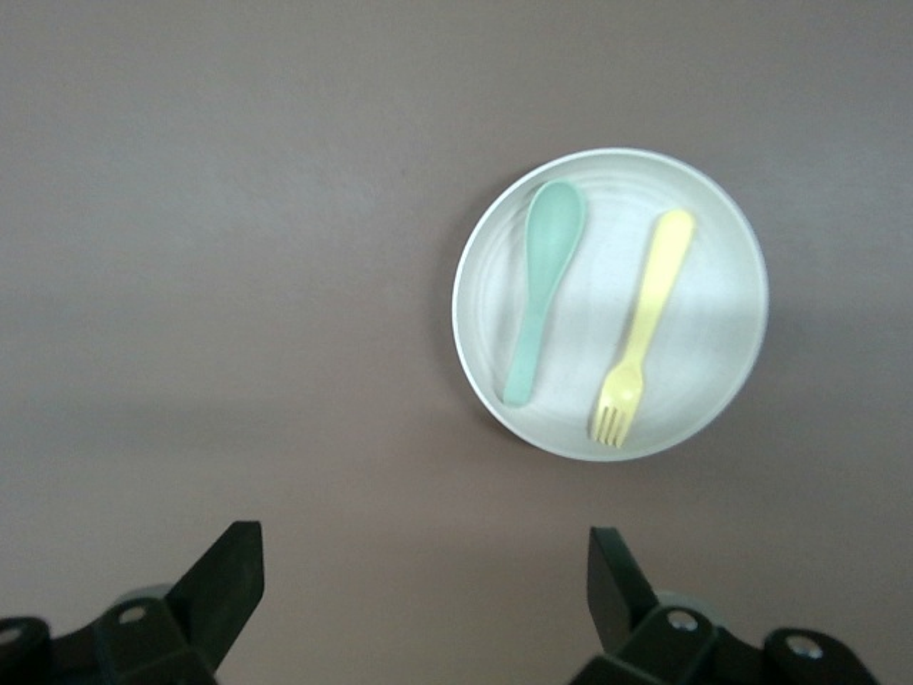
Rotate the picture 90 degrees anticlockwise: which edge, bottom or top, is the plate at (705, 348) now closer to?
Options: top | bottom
top

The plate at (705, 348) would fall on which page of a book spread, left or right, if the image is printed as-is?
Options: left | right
right

